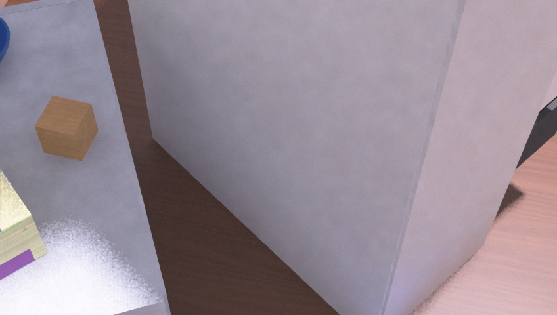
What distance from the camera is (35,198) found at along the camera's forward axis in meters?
0.769

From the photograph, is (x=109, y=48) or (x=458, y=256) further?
(x=109, y=48)

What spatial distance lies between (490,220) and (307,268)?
0.820 ft

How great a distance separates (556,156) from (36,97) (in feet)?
2.508

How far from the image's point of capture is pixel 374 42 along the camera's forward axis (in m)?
0.649

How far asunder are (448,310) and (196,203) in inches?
14.91

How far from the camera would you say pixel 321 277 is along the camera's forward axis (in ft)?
3.293

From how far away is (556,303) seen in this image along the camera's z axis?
1040mm

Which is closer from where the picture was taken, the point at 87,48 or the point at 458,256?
the point at 87,48

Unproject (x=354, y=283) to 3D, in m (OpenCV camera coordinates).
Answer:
(0.090, 0.150, 0.938)

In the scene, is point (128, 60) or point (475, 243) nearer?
point (475, 243)

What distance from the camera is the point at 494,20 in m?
0.609

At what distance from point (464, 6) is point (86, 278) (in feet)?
1.340

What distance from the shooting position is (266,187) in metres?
0.979

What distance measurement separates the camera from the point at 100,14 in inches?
53.93

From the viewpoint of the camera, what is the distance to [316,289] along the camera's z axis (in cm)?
103.9

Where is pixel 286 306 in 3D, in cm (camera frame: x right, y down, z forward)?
(1.0, 19.6, 103.2)

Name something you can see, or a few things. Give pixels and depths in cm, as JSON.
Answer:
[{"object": "block", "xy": [66, 128], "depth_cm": 77.0}]
